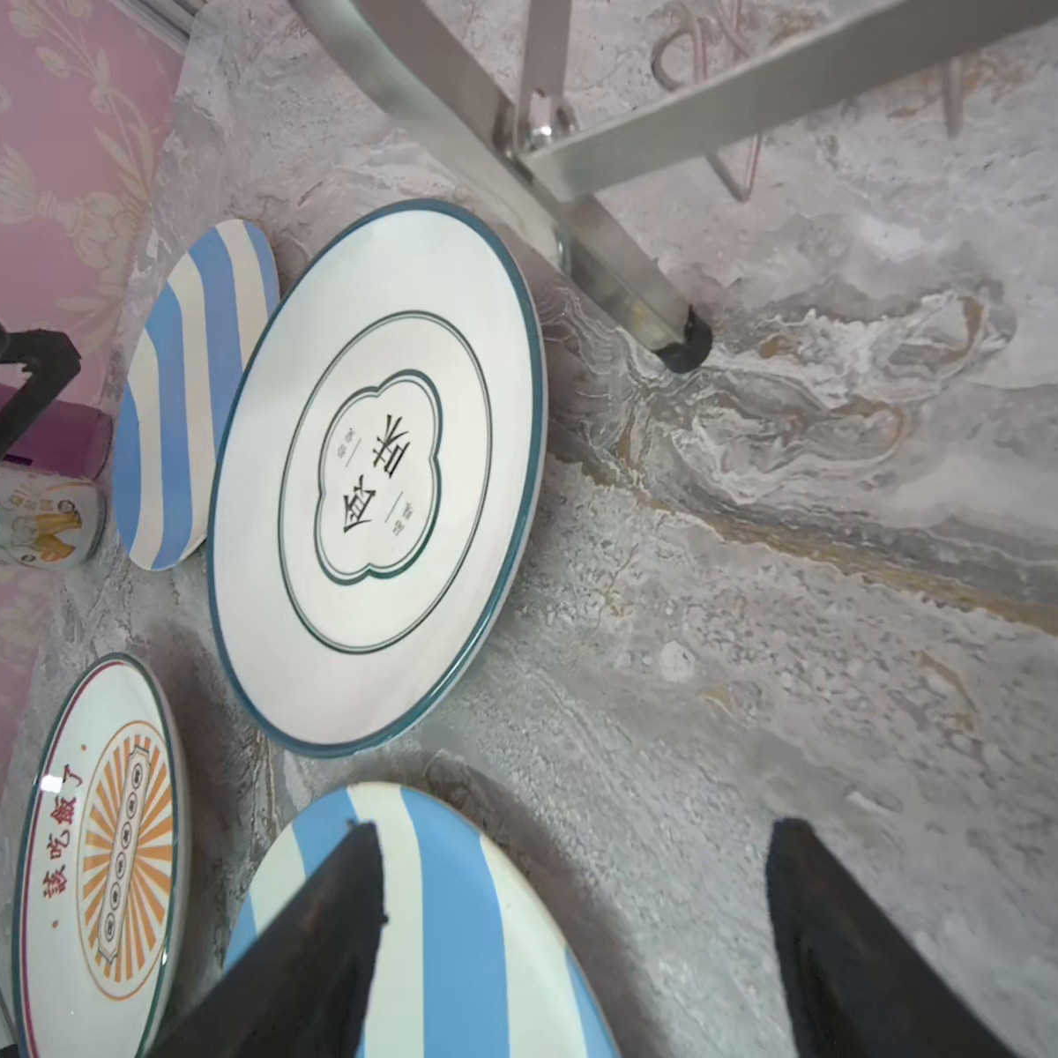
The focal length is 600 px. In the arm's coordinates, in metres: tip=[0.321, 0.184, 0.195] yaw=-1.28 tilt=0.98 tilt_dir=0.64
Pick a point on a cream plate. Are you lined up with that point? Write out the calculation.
Cream plate: at (376, 472)
Spot straight below the gripper: (715, 832)
Offset right in the picture ~ -0.138 m
Offset up in the picture ~ 0.138 m
Picture right, in the arm's axes = (cos(yaw), sin(yaw)) = (cos(-1.28), sin(-1.28)) = (0.287, -0.958)
Picture up, in the arm's axes = (-sin(yaw), cos(yaw)) = (0.958, 0.287)
Move = offset right * picture right + offset up * picture up = -0.138 * (0.287, -0.958) + 0.138 * (0.958, 0.287) = (0.093, 0.172) m
New position = tip + move = (0.321, 0.184) + (0.093, 0.172) = (0.414, 0.356) m
Length of the move = sqrt(0.093**2 + 0.172**2) = 0.196 m
Lined up (within 0.02 m)? 0.196 >= 0.02, so no
